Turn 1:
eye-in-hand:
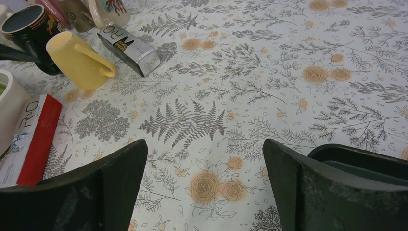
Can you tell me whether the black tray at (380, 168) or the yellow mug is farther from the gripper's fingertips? yellow mug
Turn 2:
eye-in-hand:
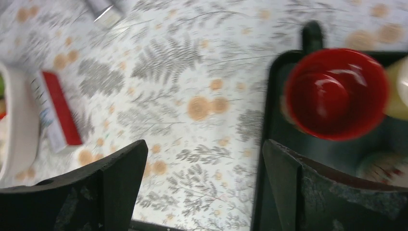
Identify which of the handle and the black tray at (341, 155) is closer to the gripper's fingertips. handle
